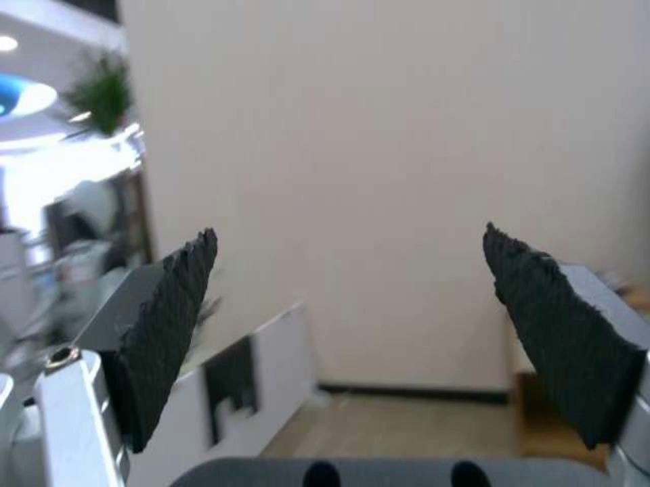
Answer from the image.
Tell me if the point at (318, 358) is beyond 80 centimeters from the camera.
yes
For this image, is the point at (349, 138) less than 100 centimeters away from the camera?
no
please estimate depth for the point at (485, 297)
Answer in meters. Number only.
1.427
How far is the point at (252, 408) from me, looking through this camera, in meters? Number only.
1.403
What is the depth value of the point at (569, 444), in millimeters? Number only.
1068
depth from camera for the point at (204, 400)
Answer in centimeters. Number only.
120.9
